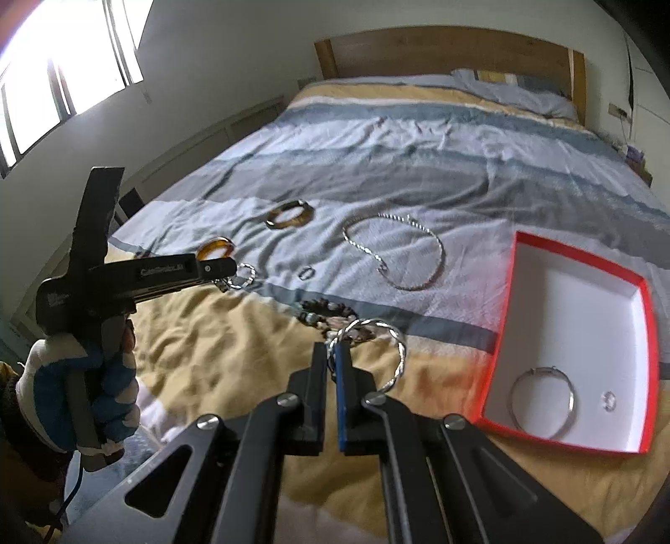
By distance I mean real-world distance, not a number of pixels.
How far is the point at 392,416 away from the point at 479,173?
471 mm

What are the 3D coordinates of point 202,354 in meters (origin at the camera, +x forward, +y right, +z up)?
(0.243, -0.138, -0.078)

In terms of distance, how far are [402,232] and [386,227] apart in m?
0.02

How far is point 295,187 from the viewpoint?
1.531ft

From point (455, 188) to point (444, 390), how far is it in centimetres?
32.0

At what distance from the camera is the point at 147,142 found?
98.1 centimetres

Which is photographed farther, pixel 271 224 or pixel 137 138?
pixel 137 138

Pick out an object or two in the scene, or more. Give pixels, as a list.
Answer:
- twisted polished metal hoop [387,352]

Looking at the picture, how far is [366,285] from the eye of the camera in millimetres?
267

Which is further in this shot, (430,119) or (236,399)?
(430,119)

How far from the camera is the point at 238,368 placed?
8.60 inches

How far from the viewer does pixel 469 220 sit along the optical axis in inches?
12.00

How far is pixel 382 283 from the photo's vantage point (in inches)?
10.41

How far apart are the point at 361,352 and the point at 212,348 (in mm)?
155

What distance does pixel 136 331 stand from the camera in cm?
30.6

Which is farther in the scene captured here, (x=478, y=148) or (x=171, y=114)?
(x=171, y=114)

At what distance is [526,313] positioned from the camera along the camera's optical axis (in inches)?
7.86

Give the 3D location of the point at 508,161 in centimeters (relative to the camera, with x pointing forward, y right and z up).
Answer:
(41.1, 38.0, 25.9)
